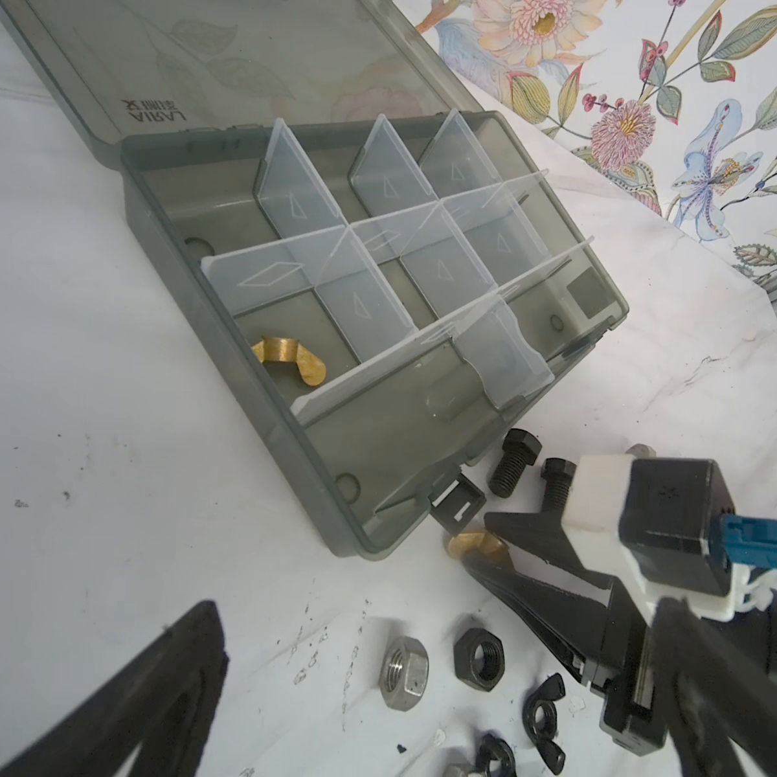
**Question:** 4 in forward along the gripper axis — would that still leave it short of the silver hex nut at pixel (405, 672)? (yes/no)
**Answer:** No.

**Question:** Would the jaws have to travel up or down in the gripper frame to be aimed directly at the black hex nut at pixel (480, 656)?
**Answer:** Down.

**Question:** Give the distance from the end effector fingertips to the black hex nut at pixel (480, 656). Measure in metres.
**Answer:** 0.165 m.

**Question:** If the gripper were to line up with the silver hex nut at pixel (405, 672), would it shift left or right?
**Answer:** Left.

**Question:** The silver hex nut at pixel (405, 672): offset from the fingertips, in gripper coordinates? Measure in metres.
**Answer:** 0.013 m left, 0.105 m down and 0.055 m forward.

